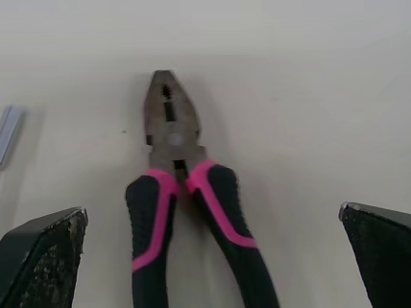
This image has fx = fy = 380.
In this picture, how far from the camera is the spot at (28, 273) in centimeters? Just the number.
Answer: 6.3
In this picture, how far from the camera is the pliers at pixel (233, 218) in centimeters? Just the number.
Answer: 14.8
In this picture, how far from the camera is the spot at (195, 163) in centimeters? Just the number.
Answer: 16.7
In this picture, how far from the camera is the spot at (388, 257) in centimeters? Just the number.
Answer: 8.2
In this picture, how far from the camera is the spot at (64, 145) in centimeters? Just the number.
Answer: 18.4
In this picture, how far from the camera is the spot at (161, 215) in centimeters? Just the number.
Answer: 14.5
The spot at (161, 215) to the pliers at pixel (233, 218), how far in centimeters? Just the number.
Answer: 2.8
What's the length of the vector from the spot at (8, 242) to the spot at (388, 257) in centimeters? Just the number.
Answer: 7.8
